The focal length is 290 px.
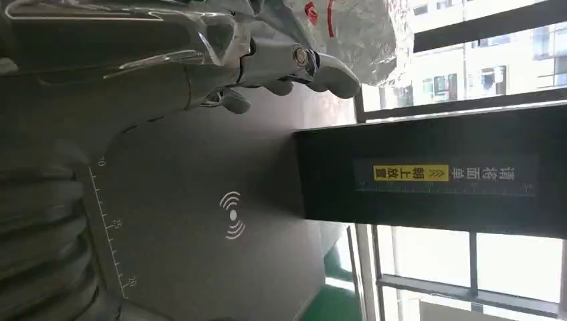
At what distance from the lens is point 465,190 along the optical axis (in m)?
0.357

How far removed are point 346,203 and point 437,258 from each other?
2882 mm

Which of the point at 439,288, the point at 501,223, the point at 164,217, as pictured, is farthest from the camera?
the point at 439,288

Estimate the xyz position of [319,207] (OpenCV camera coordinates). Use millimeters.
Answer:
(50, 74, 466)

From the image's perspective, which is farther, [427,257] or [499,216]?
[427,257]

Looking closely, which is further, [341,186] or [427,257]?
[427,257]

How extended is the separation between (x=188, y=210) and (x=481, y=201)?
13.54 inches

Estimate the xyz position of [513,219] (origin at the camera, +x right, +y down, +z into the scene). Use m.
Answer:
(0.270, 0.069, 0.339)

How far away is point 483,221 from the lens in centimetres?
35.5

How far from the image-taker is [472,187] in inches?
13.86

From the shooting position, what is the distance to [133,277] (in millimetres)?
223

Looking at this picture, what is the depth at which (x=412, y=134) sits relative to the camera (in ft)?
1.224

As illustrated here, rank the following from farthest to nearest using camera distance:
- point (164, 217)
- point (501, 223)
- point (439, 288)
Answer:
point (439, 288), point (501, 223), point (164, 217)

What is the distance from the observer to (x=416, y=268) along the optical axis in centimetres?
291.6

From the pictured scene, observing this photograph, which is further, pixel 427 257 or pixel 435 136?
pixel 427 257

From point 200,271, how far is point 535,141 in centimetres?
38.7

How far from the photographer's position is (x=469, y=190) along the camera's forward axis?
1.163ft

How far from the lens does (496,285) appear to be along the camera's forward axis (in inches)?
103.43

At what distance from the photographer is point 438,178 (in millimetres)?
368

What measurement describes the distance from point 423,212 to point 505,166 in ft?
0.360

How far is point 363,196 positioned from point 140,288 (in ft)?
1.003

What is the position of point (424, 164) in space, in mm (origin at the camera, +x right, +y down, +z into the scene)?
(178, 3, 373)

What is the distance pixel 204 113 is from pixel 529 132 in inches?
14.05
